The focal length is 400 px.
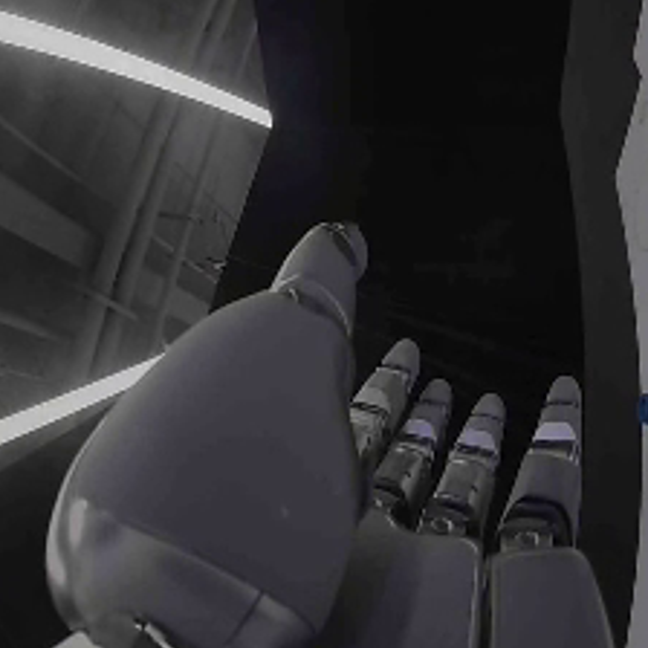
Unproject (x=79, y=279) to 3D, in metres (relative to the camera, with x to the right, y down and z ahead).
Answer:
(-1.512, -0.196, 2.148)

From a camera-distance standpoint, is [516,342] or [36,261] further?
[36,261]

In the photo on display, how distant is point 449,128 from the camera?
4.467 ft

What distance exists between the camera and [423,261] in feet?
4.096

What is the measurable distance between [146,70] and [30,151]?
0.841 m

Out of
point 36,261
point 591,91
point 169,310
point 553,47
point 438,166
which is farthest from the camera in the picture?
point 169,310

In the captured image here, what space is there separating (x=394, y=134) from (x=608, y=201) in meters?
1.184

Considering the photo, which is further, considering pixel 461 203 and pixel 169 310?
pixel 169 310

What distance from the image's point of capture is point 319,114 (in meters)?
1.537

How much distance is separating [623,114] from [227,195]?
2.938m

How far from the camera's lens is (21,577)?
65.4 cm

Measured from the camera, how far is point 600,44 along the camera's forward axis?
36.6 cm

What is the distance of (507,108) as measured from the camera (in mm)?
1210

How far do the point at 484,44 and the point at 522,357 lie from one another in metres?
0.785

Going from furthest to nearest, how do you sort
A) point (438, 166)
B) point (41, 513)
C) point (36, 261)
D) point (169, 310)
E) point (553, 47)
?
point (169, 310) → point (36, 261) → point (438, 166) → point (553, 47) → point (41, 513)

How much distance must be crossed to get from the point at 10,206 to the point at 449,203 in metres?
2.054

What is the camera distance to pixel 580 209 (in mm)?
467

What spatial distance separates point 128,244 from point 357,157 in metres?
1.331

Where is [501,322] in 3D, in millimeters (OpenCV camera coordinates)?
(522, 5, 1109)

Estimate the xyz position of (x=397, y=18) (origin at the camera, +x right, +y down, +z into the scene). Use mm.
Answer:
(266, -801, 1148)

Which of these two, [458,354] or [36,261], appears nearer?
[458,354]

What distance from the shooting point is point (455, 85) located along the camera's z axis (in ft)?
4.046

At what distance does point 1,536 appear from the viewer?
676 millimetres
